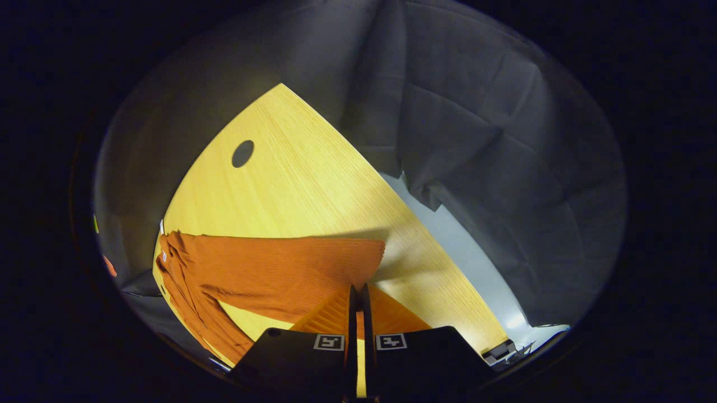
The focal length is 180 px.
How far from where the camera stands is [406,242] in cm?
18.2

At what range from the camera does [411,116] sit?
53.4 centimetres

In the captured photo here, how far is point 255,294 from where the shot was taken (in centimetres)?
19.8

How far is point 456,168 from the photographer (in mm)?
610

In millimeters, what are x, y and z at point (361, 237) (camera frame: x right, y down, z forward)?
(2, 39, 193)

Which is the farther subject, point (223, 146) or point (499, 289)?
point (499, 289)

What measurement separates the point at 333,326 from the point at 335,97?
1.761 feet

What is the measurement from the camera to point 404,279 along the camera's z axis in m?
0.173

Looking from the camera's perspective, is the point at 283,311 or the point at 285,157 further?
the point at 285,157

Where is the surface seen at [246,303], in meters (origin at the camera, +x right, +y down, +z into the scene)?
(-0.172, 0.168, 0.196)

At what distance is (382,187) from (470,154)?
0.476 meters

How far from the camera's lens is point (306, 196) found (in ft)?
0.706

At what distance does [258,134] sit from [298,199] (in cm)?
18.0

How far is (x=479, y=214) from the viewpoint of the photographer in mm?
695

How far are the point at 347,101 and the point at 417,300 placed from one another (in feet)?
1.832

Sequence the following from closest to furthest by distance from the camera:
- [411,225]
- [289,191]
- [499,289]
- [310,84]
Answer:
[411,225], [289,191], [310,84], [499,289]

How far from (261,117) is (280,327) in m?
0.413

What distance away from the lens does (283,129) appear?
0.830 feet

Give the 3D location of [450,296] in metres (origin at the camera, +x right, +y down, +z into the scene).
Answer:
(0.101, 0.115, 0.158)

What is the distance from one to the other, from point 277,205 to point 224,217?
0.396 ft

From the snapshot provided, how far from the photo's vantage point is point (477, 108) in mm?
320

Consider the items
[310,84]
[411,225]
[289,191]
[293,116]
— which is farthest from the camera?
[310,84]

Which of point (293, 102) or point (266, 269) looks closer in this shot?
point (266, 269)
